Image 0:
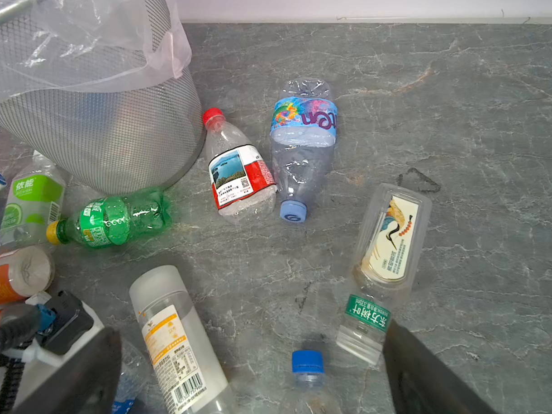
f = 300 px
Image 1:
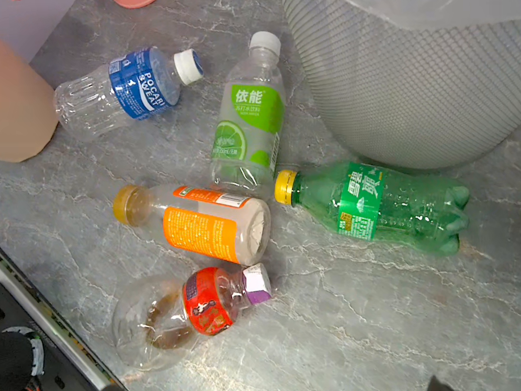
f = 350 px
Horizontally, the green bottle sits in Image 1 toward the right.
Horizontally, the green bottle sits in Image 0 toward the left.
